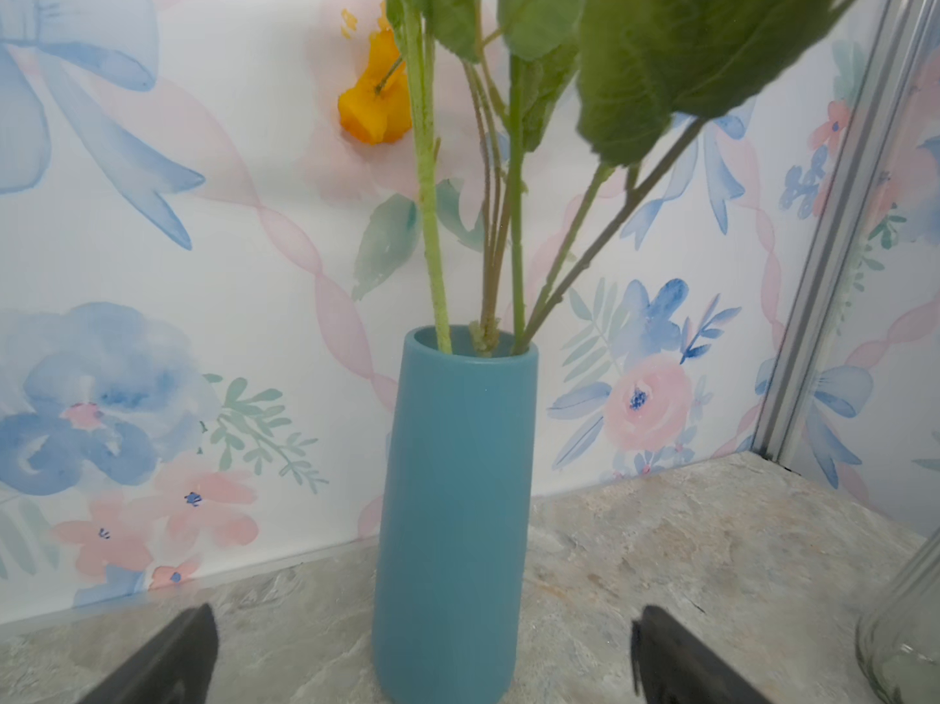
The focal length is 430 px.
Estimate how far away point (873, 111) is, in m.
0.499
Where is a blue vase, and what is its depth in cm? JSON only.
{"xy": [465, 412], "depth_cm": 20.9}
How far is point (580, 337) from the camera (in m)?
0.474
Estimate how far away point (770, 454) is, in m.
0.631
